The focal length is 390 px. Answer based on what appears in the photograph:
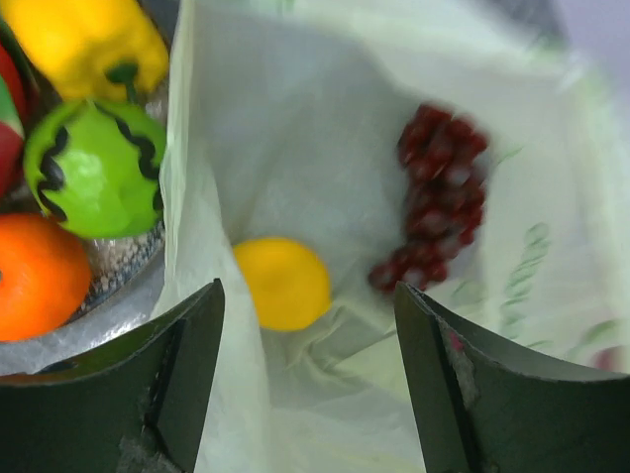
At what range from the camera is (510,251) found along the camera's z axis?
1.289ft

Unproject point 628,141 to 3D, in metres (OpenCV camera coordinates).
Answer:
(0.338, -0.102, 0.414)

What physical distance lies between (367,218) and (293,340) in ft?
0.407

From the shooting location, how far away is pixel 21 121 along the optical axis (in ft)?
0.664

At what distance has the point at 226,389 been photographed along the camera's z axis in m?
0.190

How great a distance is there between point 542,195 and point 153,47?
0.384 metres

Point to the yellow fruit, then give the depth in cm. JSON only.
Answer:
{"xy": [284, 282], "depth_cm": 27.0}

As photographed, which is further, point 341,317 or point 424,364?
point 341,317

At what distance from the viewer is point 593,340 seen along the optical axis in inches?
16.30

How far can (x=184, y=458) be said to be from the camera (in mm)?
102

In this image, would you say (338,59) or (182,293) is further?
(338,59)

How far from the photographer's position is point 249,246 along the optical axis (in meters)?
0.282

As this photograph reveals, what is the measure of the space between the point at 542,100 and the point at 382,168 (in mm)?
194

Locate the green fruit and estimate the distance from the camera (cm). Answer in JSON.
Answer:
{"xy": [92, 182], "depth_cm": 19.8}

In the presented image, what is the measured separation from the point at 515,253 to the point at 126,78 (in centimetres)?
37.7

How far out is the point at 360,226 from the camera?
0.345 metres

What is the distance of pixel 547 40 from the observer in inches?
15.74

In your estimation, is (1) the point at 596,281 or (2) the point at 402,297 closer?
(2) the point at 402,297

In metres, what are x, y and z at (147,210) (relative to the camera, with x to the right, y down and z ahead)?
(-0.095, -0.015, 0.218)
